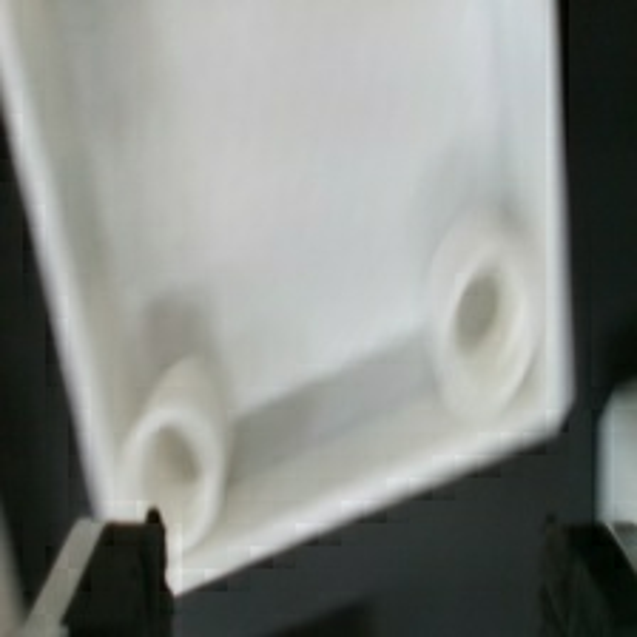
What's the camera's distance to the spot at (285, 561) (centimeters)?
20.3
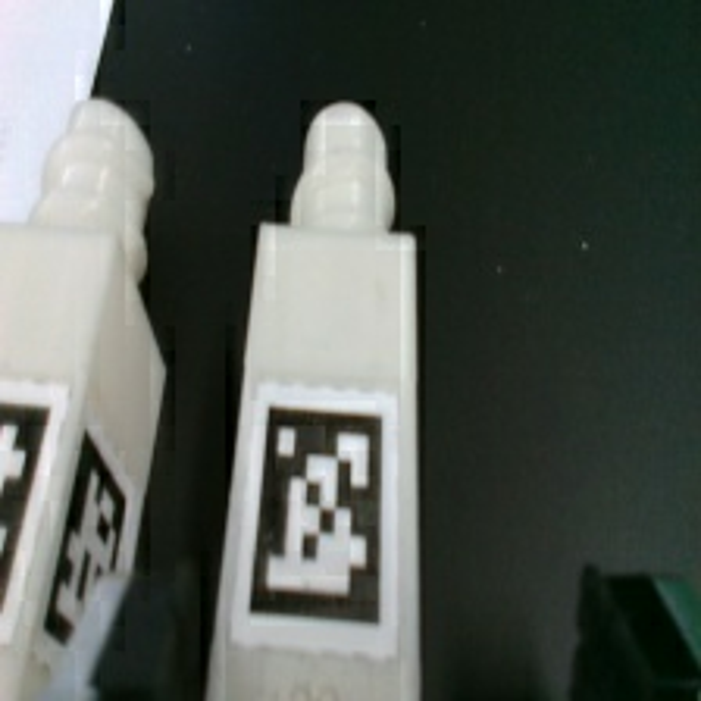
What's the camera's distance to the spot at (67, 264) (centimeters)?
9.2
